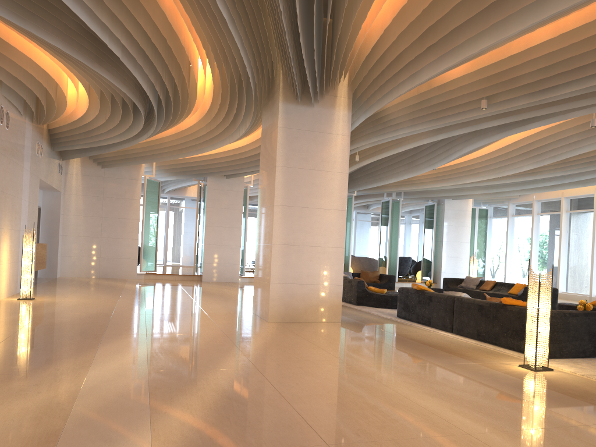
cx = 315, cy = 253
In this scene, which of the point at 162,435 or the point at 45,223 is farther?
the point at 45,223

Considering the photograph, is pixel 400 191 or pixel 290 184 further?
pixel 400 191

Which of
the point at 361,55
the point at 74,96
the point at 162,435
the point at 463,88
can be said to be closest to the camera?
the point at 162,435

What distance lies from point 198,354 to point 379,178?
12481mm

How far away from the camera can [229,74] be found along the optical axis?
27.3 feet

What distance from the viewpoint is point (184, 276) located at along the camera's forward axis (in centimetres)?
1744

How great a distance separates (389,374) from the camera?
5.00 m

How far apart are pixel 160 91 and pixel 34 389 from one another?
588 centimetres

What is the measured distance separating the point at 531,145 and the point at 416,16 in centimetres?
711

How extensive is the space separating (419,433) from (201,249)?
15.4 metres

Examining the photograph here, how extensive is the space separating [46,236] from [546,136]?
13962 millimetres

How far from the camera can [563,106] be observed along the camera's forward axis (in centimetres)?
786

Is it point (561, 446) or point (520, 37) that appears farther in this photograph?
point (520, 37)

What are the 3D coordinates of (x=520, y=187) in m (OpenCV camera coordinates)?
(6.52, -2.09, 16.43)

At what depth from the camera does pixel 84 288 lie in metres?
12.6

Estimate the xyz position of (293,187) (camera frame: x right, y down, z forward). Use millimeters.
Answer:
(-359, -1069, 8338)

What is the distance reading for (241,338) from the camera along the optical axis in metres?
6.62

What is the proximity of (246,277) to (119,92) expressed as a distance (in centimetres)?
1035

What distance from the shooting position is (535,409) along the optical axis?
13.3 feet

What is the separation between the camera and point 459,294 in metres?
8.31

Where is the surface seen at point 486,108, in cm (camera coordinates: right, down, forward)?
(263, -224, 797)

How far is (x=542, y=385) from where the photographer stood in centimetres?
487

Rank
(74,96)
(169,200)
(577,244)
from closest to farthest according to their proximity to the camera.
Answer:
(74,96), (577,244), (169,200)
